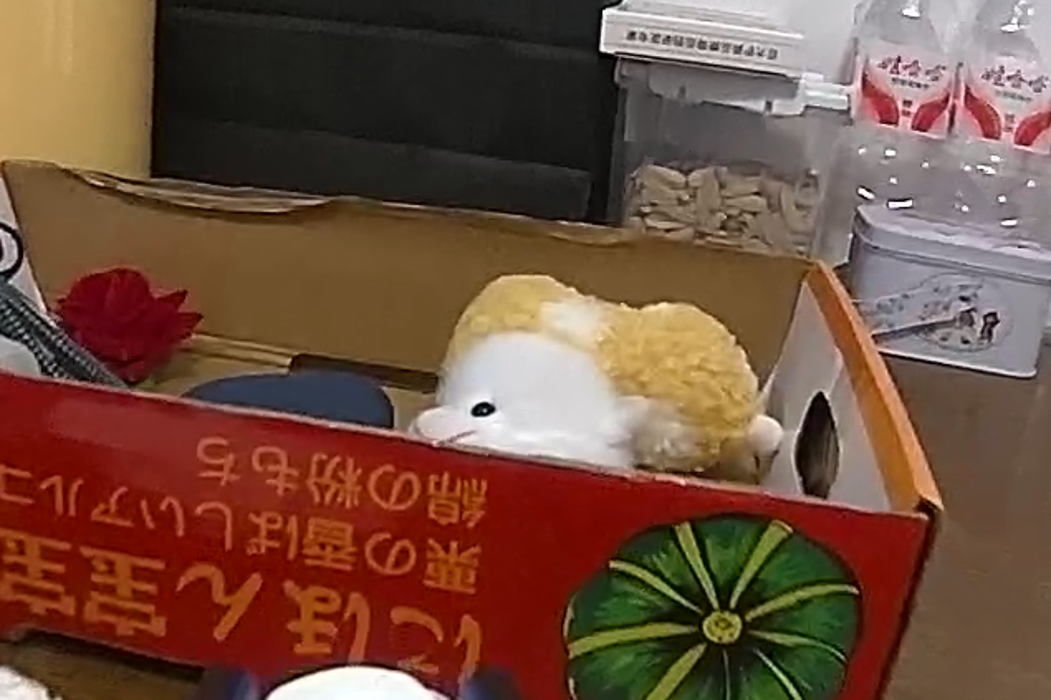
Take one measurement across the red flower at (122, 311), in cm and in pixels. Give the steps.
Real size ≈ 4.4 cm
Edges: (82, 278), (171, 352)
Apparent size = sqrt((171 - 82)^2 + (352 - 278)^2) = 116 px
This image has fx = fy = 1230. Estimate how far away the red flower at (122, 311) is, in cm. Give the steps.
Depth = focal length * real size / apparent size = 1230 * 4.4 / 116 = 46.7 cm
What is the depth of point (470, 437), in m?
0.325
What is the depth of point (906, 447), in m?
0.245
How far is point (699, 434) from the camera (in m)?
0.379
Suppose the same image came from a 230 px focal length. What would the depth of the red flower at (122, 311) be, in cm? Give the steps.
Depth = focal length * real size / apparent size = 230 * 4.4 / 116 = 8.7 cm
